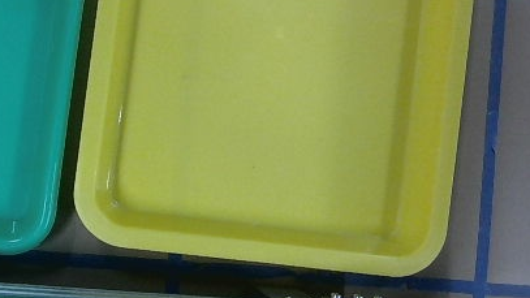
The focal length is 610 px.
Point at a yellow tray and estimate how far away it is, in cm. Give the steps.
Location: (278, 70)
Opposite edges: (98, 22), (464, 64)
Apparent size = sqrt((464 - 98)^2 + (64 - 22)^2) = 368 px
Real size ≈ 26.0 cm
Depth = focal length * real size / apparent size = 610 * 26.0 / 368 = 43.1 cm
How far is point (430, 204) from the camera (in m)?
0.433
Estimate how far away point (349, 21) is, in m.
0.453
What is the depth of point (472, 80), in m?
0.464
